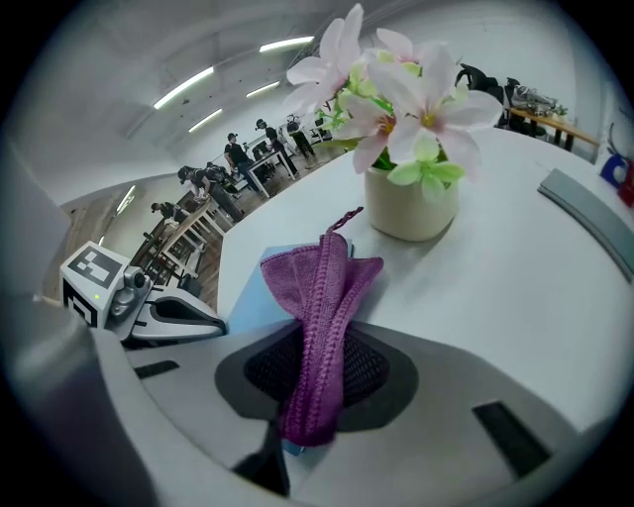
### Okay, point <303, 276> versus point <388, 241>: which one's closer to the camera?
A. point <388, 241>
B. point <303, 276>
B. point <303, 276>

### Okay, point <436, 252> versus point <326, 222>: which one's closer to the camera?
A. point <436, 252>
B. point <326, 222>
A. point <436, 252>

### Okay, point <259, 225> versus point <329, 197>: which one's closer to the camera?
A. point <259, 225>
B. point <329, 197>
B. point <329, 197>

